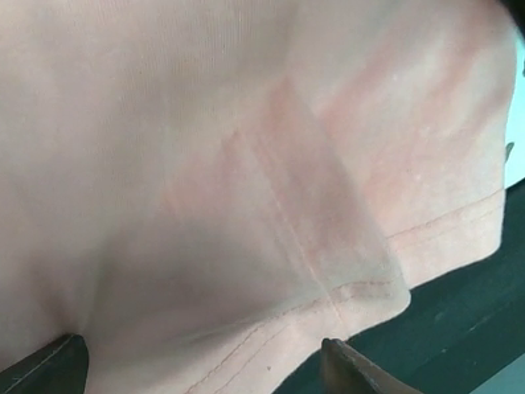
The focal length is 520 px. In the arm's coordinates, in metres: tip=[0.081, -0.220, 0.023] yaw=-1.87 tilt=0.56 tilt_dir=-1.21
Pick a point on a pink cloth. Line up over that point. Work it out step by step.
Pink cloth: pixel (199, 156)
Where the gripper would land: (181, 321)
Error right in the picture ~ 0.009 m
Error up in the picture ~ 0.050 m
Picture right, in the arm's axes = (cos(yaw), sin(yaw)) = (cos(-1.87), sin(-1.87)) = (-0.295, -0.956)
Picture up, in the arm's axes = (-sin(yaw), cos(yaw)) = (0.956, -0.295)
Move = error right * picture right + error up * picture up = 0.009 * (-0.295, -0.956) + 0.050 * (0.956, -0.295) = (0.045, -0.023) m
Target = tip + move = (0.081, -0.220) + (0.045, -0.023) = (0.126, -0.243) m
Length of the move = sqrt(0.045**2 + (-0.023)**2) = 0.051 m
Already lined up (within 0.02 m)? 0.051 >= 0.02, so no
